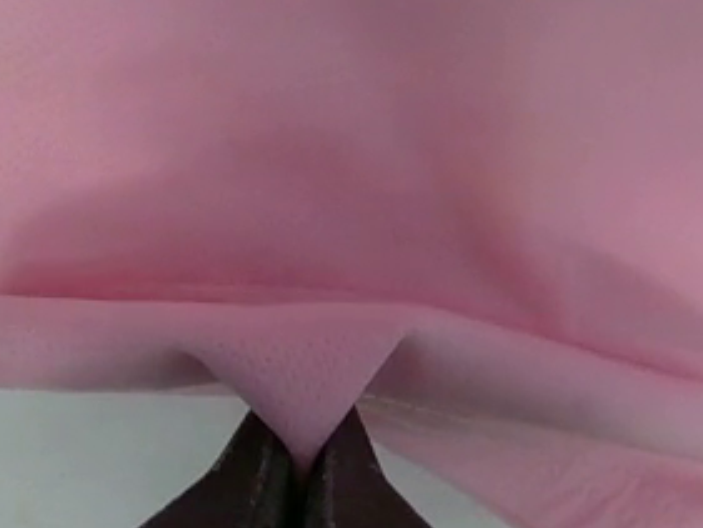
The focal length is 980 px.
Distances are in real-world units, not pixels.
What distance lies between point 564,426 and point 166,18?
11.0 cm

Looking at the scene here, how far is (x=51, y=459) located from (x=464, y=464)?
80mm

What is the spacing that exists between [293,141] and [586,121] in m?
0.051

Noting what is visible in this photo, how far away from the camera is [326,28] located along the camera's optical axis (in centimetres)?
15.1

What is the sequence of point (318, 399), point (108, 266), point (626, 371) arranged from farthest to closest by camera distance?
point (626, 371), point (108, 266), point (318, 399)

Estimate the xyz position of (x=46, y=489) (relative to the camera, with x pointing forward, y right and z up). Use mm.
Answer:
(185, -58, -43)

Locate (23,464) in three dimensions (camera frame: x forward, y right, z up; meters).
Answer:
(0.181, -0.061, -0.037)

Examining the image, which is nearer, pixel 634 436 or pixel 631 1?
pixel 631 1

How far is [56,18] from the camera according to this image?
142 mm

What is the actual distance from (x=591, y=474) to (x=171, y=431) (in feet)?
0.291

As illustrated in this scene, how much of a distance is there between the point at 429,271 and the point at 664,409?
2.48 inches

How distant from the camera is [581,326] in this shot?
0.188 meters

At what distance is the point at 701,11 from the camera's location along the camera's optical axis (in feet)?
0.540

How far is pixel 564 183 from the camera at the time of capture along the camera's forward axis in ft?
0.567

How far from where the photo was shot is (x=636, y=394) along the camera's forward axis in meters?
0.196

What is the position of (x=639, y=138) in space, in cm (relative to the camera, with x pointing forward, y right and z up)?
(17.2, 5.0, 2.2)

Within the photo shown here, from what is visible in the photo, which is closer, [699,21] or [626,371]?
[699,21]

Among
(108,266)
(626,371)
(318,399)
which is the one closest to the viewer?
(318,399)

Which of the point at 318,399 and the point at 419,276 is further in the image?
the point at 419,276

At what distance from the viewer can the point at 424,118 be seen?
162 mm

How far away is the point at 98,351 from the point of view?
0.539ft

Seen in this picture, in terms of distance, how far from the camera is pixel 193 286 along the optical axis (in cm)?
16.6
